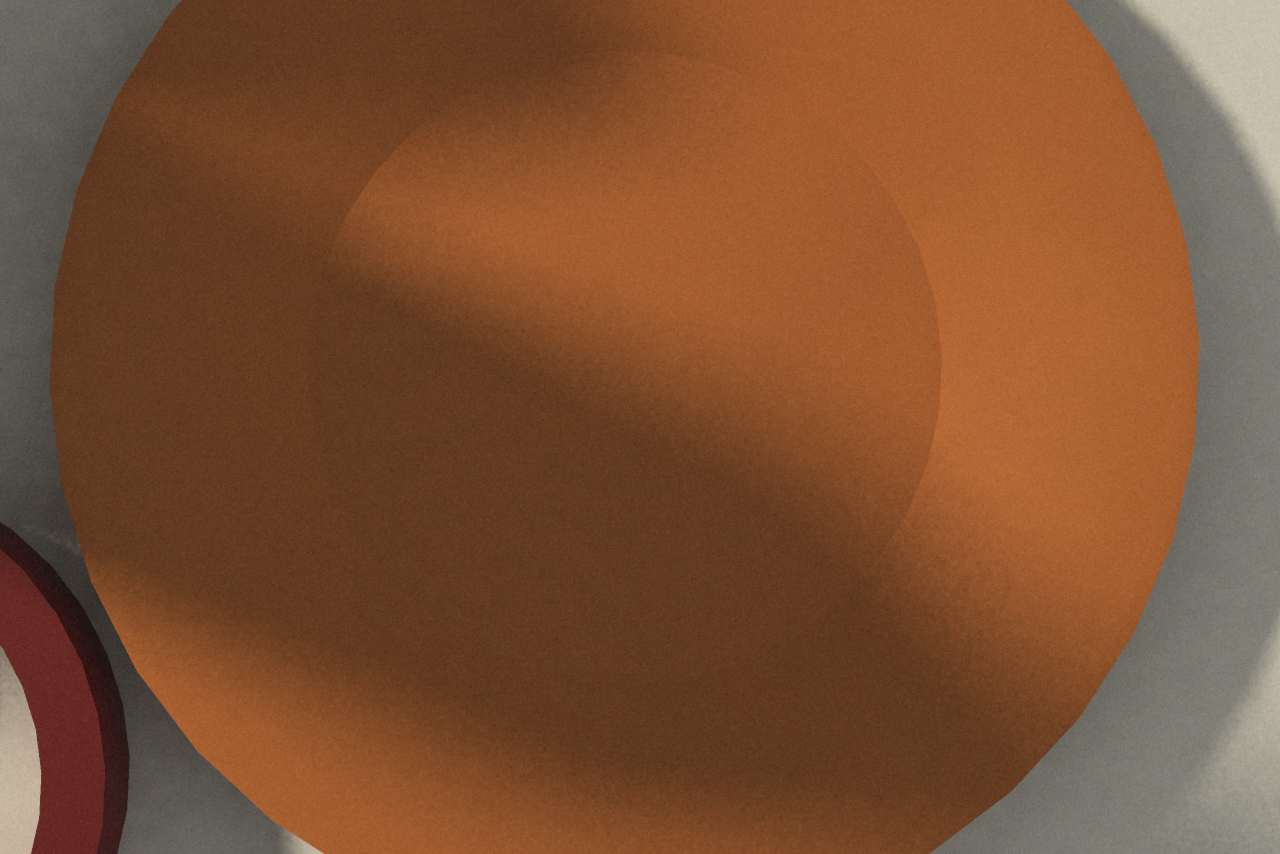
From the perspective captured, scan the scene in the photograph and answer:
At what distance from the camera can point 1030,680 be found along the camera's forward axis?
50.9 centimetres

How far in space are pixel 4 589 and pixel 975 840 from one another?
156mm

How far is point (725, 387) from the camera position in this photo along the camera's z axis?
0.520 m

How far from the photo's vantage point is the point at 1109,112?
508mm

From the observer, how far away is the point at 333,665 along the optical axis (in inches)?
20.20

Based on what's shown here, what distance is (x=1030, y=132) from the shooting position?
0.512m

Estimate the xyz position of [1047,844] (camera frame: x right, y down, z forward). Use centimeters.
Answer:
(6.4, 6.6, 52.3)

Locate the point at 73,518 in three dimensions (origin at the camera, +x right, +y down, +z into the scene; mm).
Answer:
(-86, 14, 507)

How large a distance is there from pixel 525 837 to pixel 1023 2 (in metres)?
0.149

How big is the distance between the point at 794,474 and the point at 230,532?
0.088 meters

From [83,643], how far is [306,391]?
5.2 cm

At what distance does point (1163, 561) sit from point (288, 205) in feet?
0.478

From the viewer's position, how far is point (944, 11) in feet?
1.679

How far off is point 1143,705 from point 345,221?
0.147 m

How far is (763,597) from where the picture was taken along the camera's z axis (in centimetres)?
52.0

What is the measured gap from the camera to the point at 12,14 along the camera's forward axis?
525 millimetres

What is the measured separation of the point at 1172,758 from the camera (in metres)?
0.524

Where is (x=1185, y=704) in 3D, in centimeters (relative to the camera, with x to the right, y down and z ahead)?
(8.6, 4.4, 52.4)
